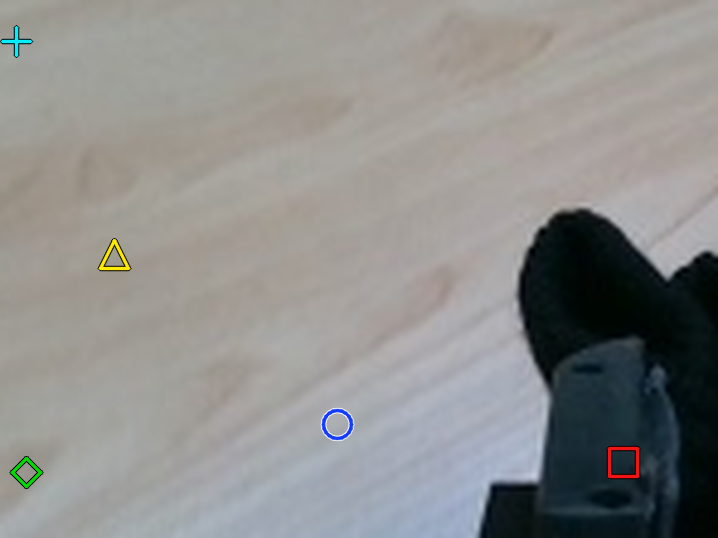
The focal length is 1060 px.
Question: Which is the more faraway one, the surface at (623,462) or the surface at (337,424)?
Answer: The surface at (337,424)

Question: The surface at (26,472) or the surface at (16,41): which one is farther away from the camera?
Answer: The surface at (16,41)

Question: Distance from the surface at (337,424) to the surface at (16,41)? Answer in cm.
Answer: 12.7cm

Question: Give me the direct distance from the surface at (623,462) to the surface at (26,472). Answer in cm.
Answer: 13.3cm

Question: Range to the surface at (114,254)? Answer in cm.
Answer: 22.4cm

